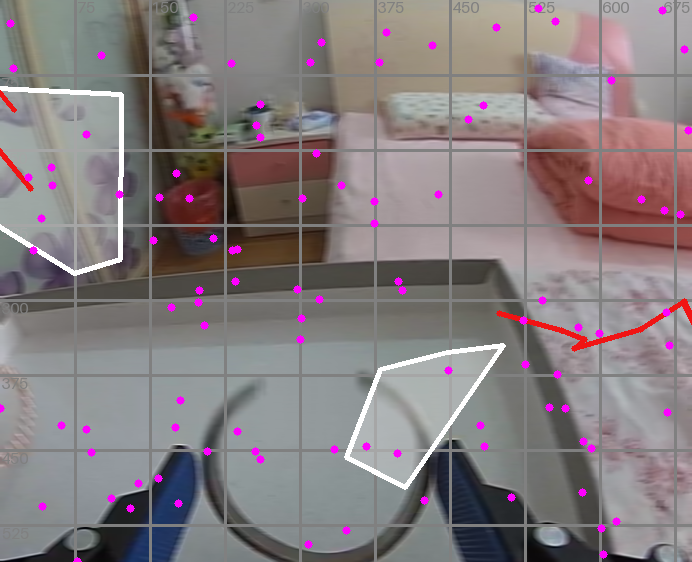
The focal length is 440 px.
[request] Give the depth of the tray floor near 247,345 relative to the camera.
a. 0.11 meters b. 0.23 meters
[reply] b. 0.23 meters
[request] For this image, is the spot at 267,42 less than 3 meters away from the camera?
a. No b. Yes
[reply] b. Yes
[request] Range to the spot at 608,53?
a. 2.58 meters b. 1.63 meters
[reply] b. 1.63 meters
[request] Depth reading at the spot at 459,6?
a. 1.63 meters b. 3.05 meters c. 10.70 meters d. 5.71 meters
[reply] a. 1.63 meters
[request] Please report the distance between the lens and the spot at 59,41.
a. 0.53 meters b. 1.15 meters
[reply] b. 1.15 meters
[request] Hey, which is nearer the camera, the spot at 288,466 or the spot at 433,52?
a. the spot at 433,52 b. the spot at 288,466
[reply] b. the spot at 288,466
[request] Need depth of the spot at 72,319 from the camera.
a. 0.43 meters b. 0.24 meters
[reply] b. 0.24 meters
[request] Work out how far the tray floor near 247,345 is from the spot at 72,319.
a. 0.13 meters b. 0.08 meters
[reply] a. 0.13 meters
